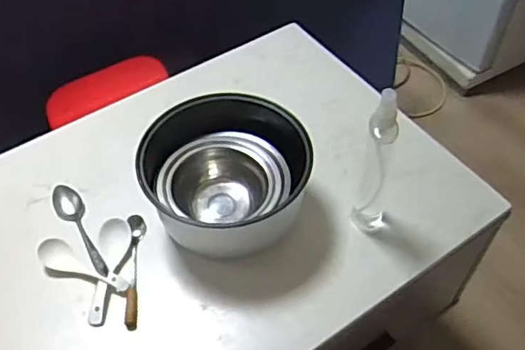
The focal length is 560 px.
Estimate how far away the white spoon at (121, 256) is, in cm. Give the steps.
Opposite edges: (117, 218), (100, 326)
True size across the line of sight ≈ 13.3 cm
Apparent size = √((117 − 100)² + (326 − 218)²) = 109 px
Distance = focal length × true size ÷ apparent size = 560 × 13.3 ÷ 109 = 68.3 cm
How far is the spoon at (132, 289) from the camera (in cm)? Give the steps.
Opposite edges: (137, 215), (133, 331)
True size across the line of sight ≈ 14.2 cm
Apparent size = √((137 − 133)² + (331 − 215)²) = 116 px
Distance = focal length × true size ÷ apparent size = 560 × 14.2 ÷ 116 = 68.6 cm
